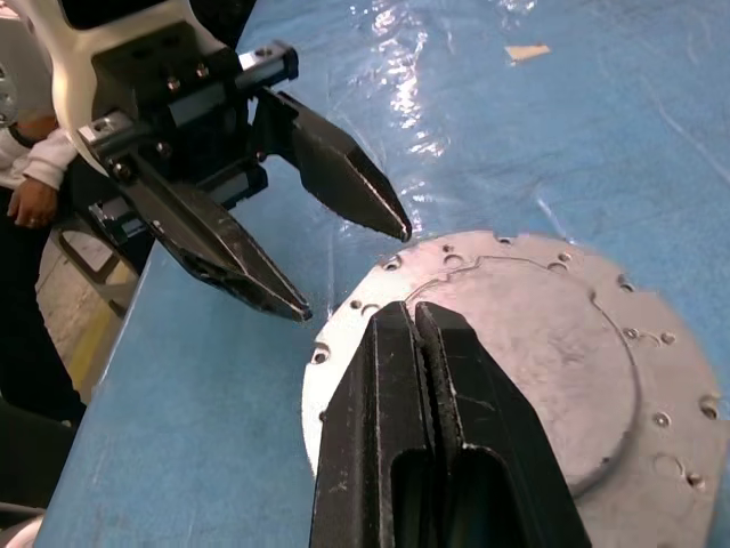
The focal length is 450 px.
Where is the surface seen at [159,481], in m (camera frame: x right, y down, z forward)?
(-0.086, 0.086, 0.190)

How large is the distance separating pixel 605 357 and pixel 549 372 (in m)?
0.013

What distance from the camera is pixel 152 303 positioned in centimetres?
27.0

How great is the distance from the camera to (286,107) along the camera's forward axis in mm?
152

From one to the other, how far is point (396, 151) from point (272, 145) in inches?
5.63

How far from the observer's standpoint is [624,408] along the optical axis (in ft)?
0.308

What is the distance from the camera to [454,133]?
0.290 metres

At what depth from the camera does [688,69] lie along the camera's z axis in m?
0.265

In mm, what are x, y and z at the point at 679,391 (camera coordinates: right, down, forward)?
(69, 24, 98)

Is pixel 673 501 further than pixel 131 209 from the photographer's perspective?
No

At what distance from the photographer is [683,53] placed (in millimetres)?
277

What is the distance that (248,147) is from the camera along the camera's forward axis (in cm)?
16.9

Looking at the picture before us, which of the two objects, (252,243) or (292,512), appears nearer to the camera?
(252,243)

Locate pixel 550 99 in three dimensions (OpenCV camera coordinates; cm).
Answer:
(11.9, -11.3, 28.3)

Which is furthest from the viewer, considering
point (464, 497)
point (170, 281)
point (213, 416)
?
point (170, 281)

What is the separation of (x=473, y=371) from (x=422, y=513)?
21 mm

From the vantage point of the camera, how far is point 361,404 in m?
0.068

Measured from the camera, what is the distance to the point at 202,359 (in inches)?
9.01

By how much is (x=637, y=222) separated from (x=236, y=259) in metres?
0.181

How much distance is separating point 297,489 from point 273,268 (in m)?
0.096

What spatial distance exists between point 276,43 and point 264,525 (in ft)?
0.570

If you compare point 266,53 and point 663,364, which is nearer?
point 663,364

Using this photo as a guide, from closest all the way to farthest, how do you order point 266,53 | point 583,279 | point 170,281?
point 583,279 < point 266,53 < point 170,281
